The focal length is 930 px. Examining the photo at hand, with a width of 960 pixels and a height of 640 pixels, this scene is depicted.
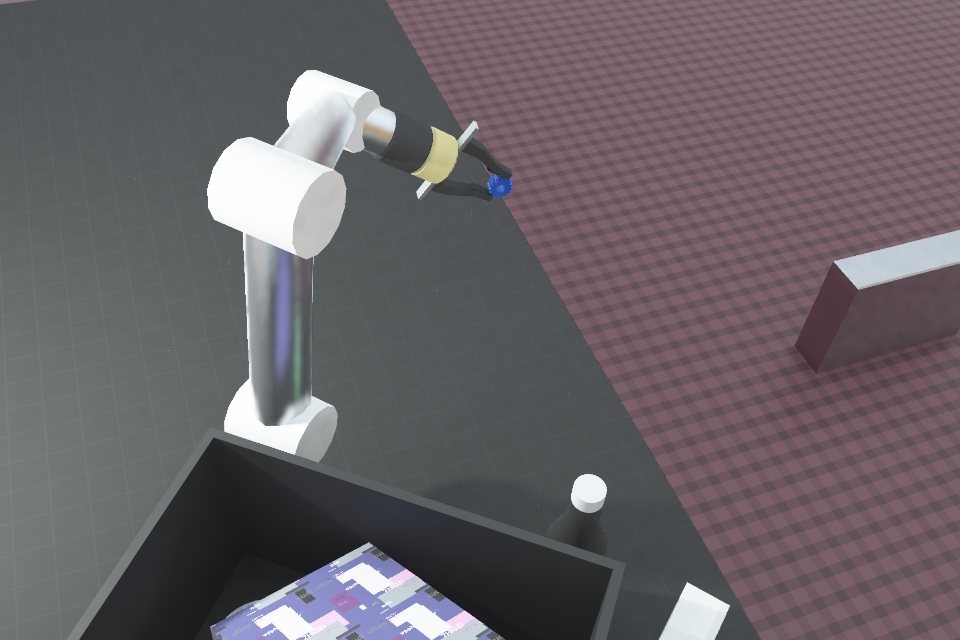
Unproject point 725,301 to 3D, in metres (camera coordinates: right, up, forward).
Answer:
(0.680, 0.051, 2.584)

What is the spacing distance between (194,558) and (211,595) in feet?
0.29

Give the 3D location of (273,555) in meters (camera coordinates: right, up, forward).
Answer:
(-0.222, -0.254, 1.005)

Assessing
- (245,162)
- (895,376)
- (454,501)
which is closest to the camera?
(245,162)

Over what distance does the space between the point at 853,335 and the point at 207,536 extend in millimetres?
1872

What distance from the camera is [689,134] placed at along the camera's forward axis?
3.11 m

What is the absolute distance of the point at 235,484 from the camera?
0.92 meters

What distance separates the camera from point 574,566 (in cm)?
81.4

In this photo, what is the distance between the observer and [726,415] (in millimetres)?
2314

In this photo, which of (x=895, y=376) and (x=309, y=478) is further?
(x=895, y=376)

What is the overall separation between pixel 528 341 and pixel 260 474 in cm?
47.9

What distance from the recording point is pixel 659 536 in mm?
1070

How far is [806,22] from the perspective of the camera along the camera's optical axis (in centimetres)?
365.3

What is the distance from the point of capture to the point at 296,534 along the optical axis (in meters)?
0.95

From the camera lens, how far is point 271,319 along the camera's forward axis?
0.82 m

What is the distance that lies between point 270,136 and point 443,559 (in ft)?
2.94

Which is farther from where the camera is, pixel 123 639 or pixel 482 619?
pixel 482 619

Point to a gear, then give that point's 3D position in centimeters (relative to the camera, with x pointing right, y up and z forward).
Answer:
[499,186], at (2.7, 18.3, 128.1)
